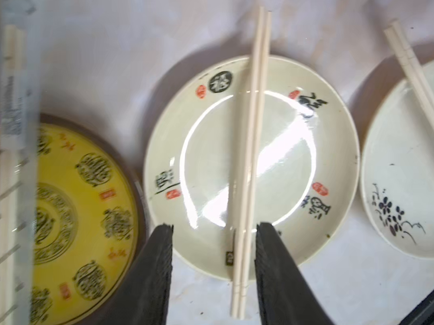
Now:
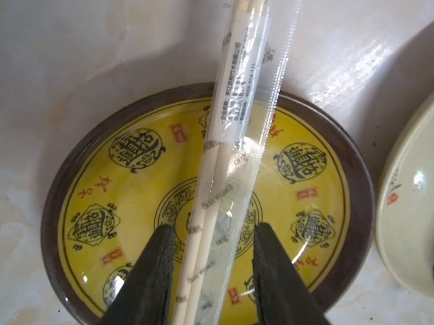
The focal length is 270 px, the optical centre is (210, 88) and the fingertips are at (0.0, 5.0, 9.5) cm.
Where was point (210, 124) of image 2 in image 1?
[0, 140]
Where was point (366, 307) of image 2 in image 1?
[193, 301]
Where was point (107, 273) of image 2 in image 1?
out of view
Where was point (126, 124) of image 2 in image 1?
out of view
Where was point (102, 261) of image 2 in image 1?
out of view
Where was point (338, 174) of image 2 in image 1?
[120, 175]
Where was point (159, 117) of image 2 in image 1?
out of view
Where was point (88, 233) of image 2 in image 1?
out of view
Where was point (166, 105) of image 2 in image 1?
out of view
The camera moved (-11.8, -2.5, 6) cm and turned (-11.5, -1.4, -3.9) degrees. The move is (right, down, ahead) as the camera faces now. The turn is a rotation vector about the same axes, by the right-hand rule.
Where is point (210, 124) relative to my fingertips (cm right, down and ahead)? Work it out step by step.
Match in image 1: (0, 140)
Lens distortion: small
With the camera's turn undone = (0, 140) rotated by (11.5, 1.4, 3.9) degrees = (12, 71)
Disparity in x = 12 - 210 = -198 px
Pixels from centre = 12 - 210 = -198 px
Depth = (focal length · move right - pixels from centre · move ahead) / disparity = (270 · (-11.8) - (-198) · 6) / (-198) = (-3186 - (-1188)) / (-198) = -1998 / (-198) = 10.1 cm
Right of the camera = (x - centre x) · depth / focal length = (210 - 210) · 10.1 / 270 = 0.0 cm
Down from the camera = (y - centre y) · depth / focal length = (124 - 88) · 10.1 / 270 = 1.3 cm
Offset = (right, down, depth) - fingertips = (0.0, 1.3, 10.1) - (0.0, 5.0, 9.5) = (0.0, -3.7, 0.6) cm
Between the fingers? no
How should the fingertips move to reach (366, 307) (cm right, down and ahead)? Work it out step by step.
Match in image 1: (193, 301)
Lens distortion: small
With the camera's turn undone = (193, 301) rotated by (11.5, 1.4, 3.9) degrees = (190, 223)
Disparity in x = 190 - 366 = -176 px
Pixels from centre = 190 - 210 = -20 px
Depth = (focal length · move right - pixels from centre · move ahead) / disparity = (270 · (-11.8) - (-20) · 6) / (-176) = (-3186 - (-120)) / (-176) = -3066 / (-176) = 17.4 cm
Right of the camera ≈ 10.1 cm
Down from the camera ≈ 13.3 cm
Offset = (right, down, depth) - fingertips = (10.1, 13.3, 17.4) - (0.0, 5.0, 9.5) = (10.1, 8.3, 7.9) cm
Between the fingers? no
